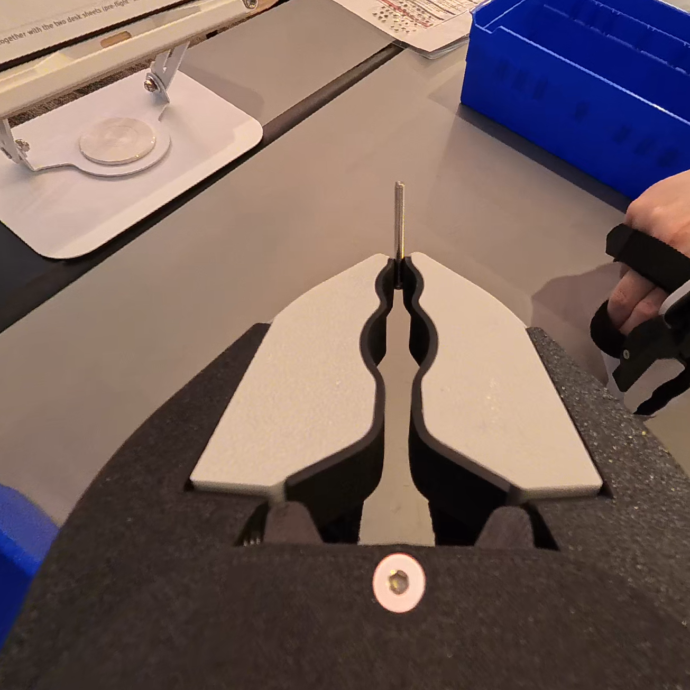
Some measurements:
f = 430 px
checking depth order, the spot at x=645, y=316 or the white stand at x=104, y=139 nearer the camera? the spot at x=645, y=316
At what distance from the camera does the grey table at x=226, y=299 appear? about 350 millimetres
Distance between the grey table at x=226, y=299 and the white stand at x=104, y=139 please about 204 millimetres
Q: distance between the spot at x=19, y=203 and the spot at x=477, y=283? about 389 millimetres
